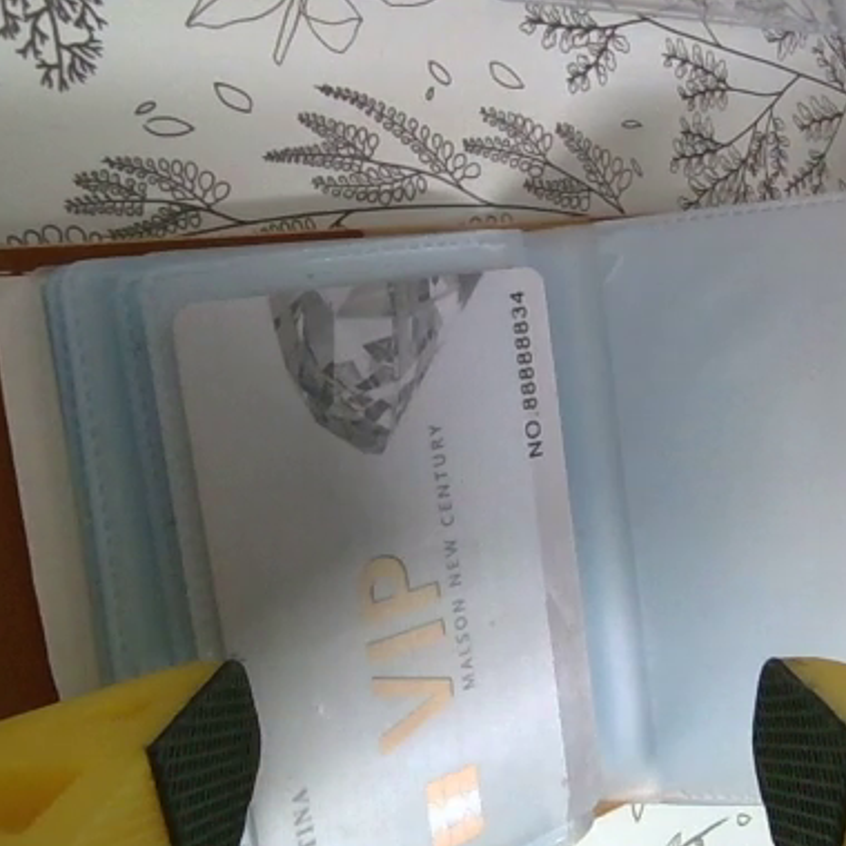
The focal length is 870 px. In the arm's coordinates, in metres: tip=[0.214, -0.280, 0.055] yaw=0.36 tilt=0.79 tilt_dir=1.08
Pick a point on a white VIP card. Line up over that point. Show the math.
White VIP card: at (375, 424)
Spot straight below the gripper: (388, 650)
Error right in the image ≈ -0.002 m
Error up in the image ≈ 0.029 m
Image right, in the arm's axes = (cos(yaw), sin(yaw)) = (cos(0.36), sin(0.36)) = (0.936, 0.352)
Image up, in the arm's axes = (-sin(yaw), cos(yaw)) = (-0.352, 0.936)
Move = error right × image right + error up × image up = -0.002 × (0.936, 0.352) + 0.029 × (-0.352, 0.936) = (-0.012, 0.026) m
New position = tip + move = (0.214, -0.280) + (-0.012, 0.026) = (0.202, -0.254) m
Distance to move = √((-0.012)² + 0.026²) = 0.029 m
Lined up to begin with (within 0.02 m)? 0.029 ≥ 0.02, so no
